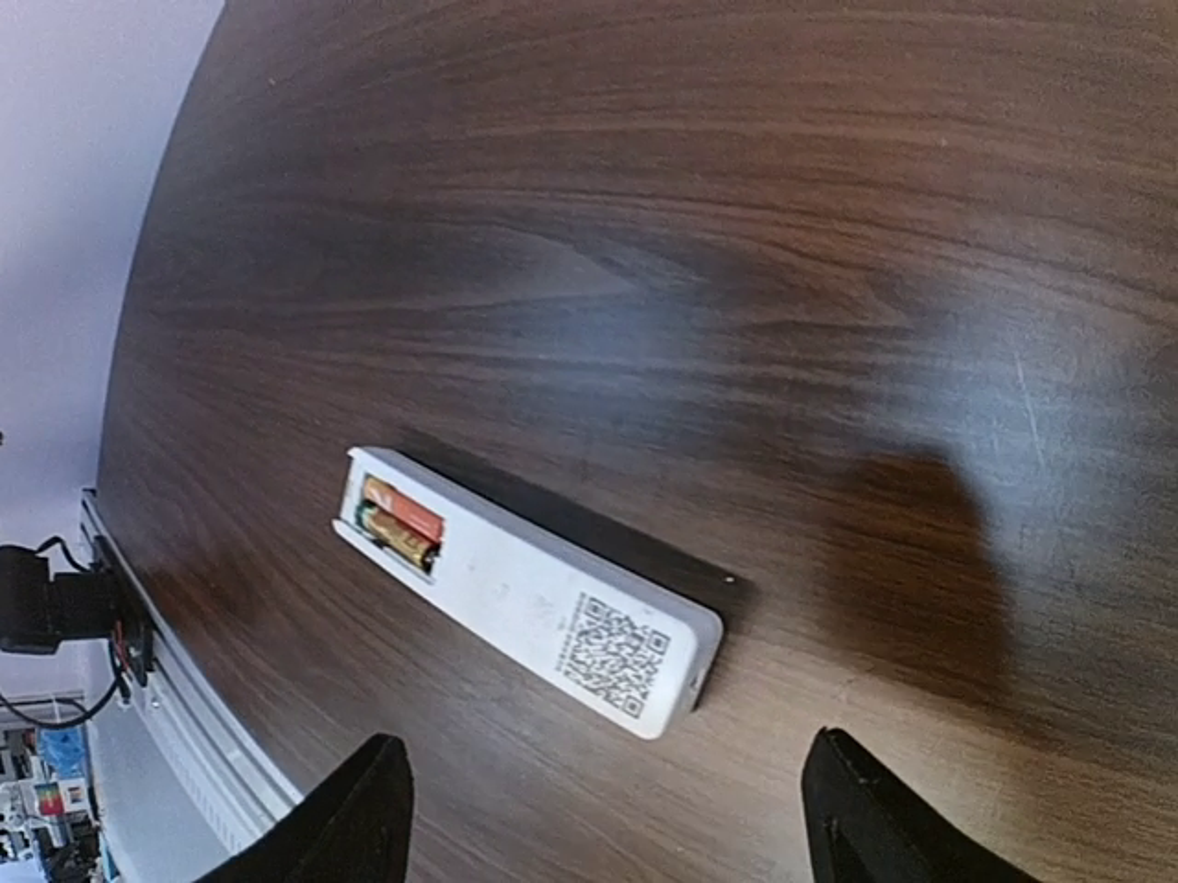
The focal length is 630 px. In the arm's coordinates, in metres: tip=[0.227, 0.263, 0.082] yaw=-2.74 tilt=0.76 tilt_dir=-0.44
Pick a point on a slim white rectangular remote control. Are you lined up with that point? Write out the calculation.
Slim white rectangular remote control: at (602, 633)
Going straight down, the gripper lands at: (760, 670)
Offset right in the image ≈ -0.036 m
Offset up in the image ≈ 0.011 m
Image right, in the arm's axes = (cos(yaw), sin(yaw)) = (cos(-2.74), sin(-2.74)) = (-0.920, -0.391)
Image up, in the arm's axes = (-sin(yaw), cos(yaw)) = (0.391, -0.920)
Move = offset right × image right + offset up × image up = -0.036 × (-0.920, -0.391) + 0.011 × (0.391, -0.920) = (0.037, 0.004) m
Target = tip + move = (0.227, 0.263) + (0.037, 0.004) = (0.264, 0.267) m
Length of the move = √(0.037² + 0.004²) = 0.037 m
Lined up (within 0.02 m)? 0.037 ≥ 0.02, so no
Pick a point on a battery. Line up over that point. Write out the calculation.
Battery: at (418, 550)
Going straight down, the gripper lands at: (760, 670)
Offset right in the image ≈ -0.106 m
Offset up in the image ≈ 0.031 m
Image right, in the arm's axes = (cos(yaw), sin(yaw)) = (cos(-2.74), sin(-2.74)) = (-0.920, -0.391)
Image up, in the arm's axes = (-sin(yaw), cos(yaw)) = (0.391, -0.920)
Move = offset right × image right + offset up × image up = -0.106 × (-0.920, -0.391) + 0.031 × (0.391, -0.920) = (0.110, 0.013) m
Target = tip + move = (0.227, 0.263) + (0.110, 0.013) = (0.337, 0.276) m
Length of the move = √(0.110² + 0.013²) = 0.111 m
Already lined up (within 0.02 m)? 0.111 ≥ 0.02, so no
